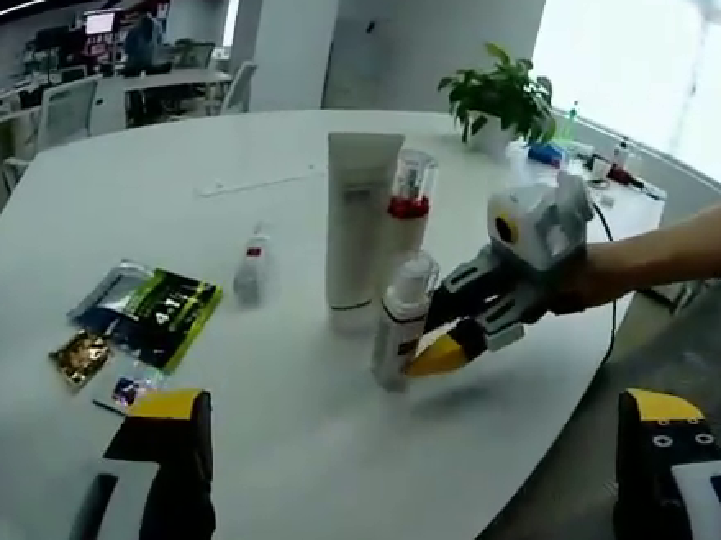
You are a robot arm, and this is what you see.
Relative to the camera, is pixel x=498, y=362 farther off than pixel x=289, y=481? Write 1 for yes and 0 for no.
1

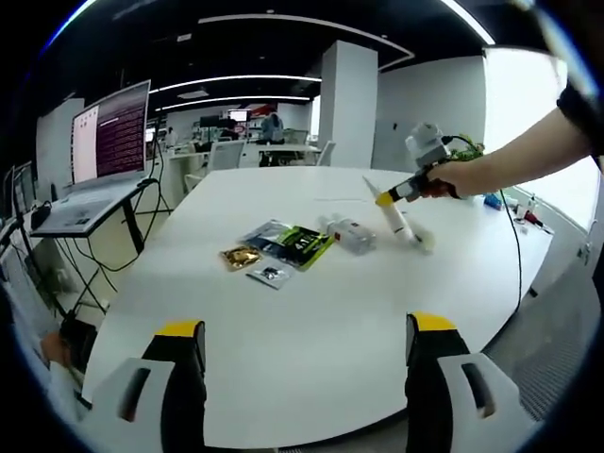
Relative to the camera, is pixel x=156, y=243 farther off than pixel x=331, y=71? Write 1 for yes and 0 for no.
0

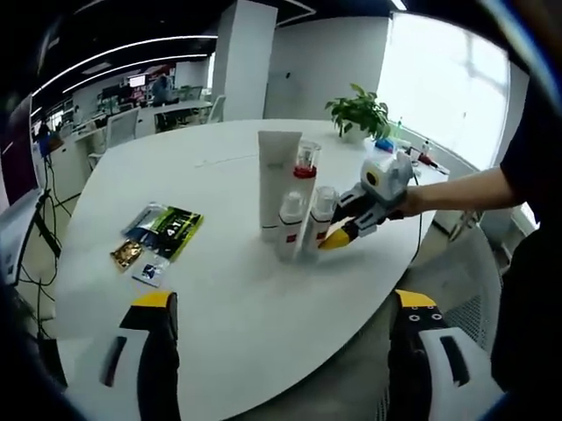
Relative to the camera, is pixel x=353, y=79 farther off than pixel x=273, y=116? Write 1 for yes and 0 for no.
0

